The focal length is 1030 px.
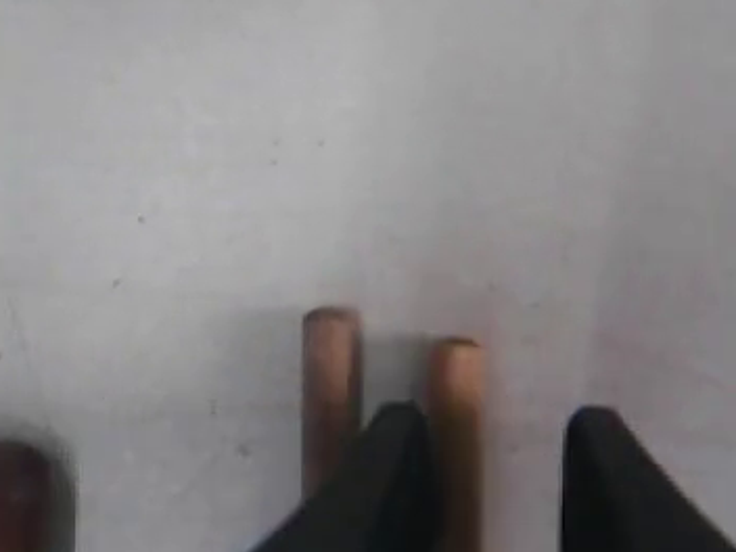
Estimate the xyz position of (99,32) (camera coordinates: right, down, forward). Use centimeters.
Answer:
(-3.3, -3.0, 13.1)

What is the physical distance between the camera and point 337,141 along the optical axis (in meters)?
0.131

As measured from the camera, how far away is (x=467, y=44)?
0.128 meters

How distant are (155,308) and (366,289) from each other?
0.088ft

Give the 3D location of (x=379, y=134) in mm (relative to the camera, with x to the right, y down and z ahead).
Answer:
(1, -18, 130)

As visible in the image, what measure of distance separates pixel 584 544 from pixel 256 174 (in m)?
0.061

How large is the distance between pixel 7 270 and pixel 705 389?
0.297ft

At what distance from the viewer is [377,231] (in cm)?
13.2

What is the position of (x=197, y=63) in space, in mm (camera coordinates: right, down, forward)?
(-21, -27, 131)

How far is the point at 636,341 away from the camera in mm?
132

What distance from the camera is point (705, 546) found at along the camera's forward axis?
0.084 m

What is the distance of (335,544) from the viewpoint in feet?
0.280

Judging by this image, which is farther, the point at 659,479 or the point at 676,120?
the point at 676,120

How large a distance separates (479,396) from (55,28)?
70 millimetres

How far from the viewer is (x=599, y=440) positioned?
105 mm

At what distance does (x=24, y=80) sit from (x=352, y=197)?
0.043 m

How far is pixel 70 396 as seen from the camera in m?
0.138

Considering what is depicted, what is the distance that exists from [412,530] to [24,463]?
57 mm

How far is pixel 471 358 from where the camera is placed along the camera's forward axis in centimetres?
12.9

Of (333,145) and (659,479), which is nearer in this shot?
(659,479)
